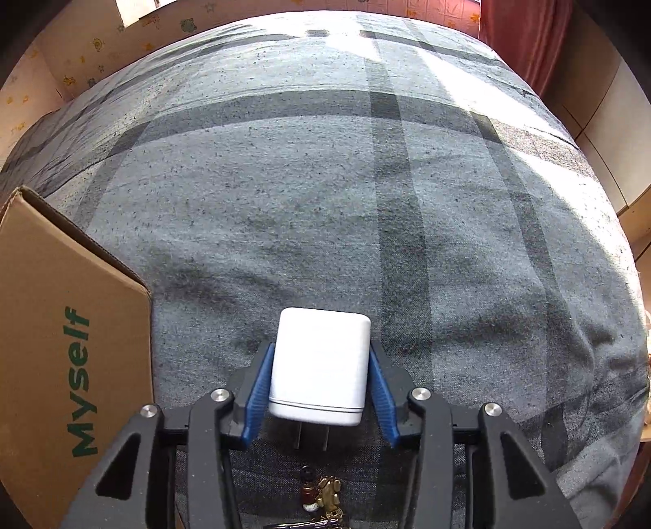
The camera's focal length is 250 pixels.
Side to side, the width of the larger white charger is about 40 millimetres.
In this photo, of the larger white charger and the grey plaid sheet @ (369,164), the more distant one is the grey plaid sheet.
